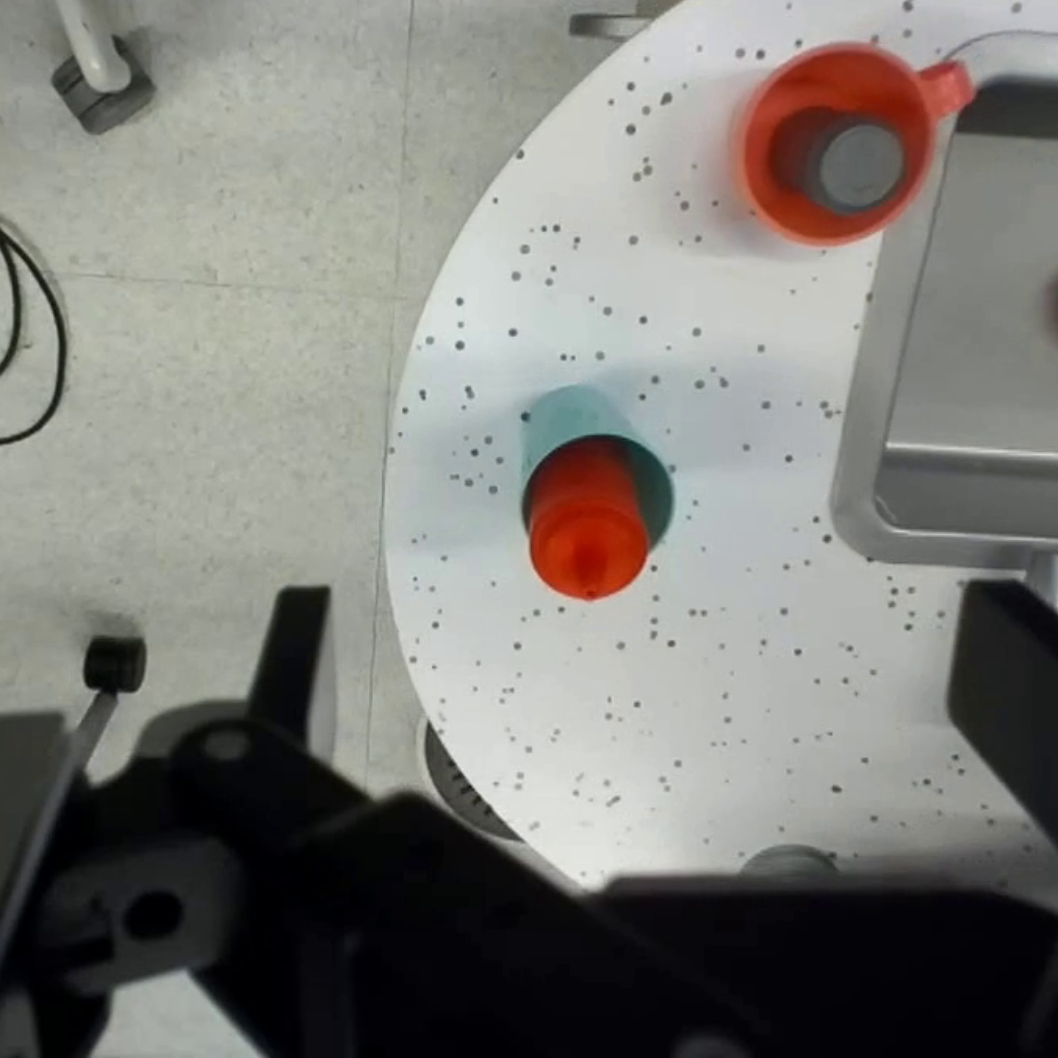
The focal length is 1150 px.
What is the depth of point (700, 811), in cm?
47.5
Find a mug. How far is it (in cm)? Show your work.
Pixel: (866, 74)
Edge pixels: (757, 88), (924, 180)
Size in pixels = sqrt((924 - 757)**2 + (180 - 88)**2) = 191 px
Physical size ~ 5.7 cm
Distance = focal length * physical size / size in pixels = 1150 * 5.7 / 191 = 34.3 cm
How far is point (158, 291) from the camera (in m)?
0.976
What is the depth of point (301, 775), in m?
0.108
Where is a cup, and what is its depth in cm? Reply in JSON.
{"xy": [572, 407], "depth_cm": 39.0}
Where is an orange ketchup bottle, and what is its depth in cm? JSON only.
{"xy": [586, 528], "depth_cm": 30.9}
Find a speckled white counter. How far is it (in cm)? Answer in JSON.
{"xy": [725, 683], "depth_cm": 45.6}
